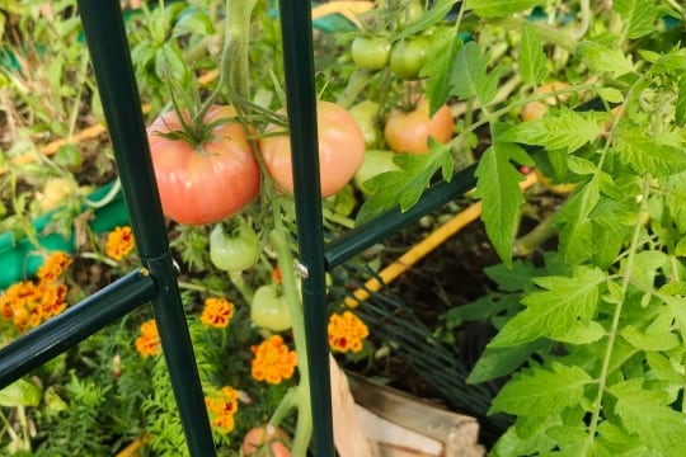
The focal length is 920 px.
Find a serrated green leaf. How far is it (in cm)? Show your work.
Pixel: (554, 309)
Edge pixels: (489, 347), (606, 276)
Size in pixels = sqrt((606 - 489)^2 + (347 - 276)^2) = 137 px
Actual size: about 10.2 cm
Depth = focal length * actual size / size in pixels = 920 * 10.2 / 137 = 68.5 cm
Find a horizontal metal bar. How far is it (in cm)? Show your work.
Pixel: (396, 218)
Edge pixels: (325, 259), (475, 169)
Size in pixels = sqrt((475 - 325)^2 + (259 - 169)^2) = 175 px
Actual size: about 13.2 cm
Depth = focal length * actual size / size in pixels = 920 * 13.2 / 175 = 69.4 cm
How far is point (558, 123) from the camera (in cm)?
68.3
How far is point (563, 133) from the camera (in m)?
0.683
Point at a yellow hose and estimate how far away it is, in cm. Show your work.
Pixel: (422, 249)
Edge pixels: (343, 302), (531, 173)
Size in pixels = sqrt((531 - 343)^2 + (302 - 173)^2) = 228 px
Actual size: about 33.1 cm
Depth = focal length * actual size / size in pixels = 920 * 33.1 / 228 = 133.6 cm
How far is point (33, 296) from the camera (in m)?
1.182
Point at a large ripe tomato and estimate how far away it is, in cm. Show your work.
Pixel: (203, 169)
Edge pixels: (164, 113), (234, 213)
Size in pixels = sqrt((234 - 164)^2 + (213 - 113)^2) = 122 px
Actual size: about 9.4 cm
Depth = focal length * actual size / size in pixels = 920 * 9.4 / 122 = 70.9 cm
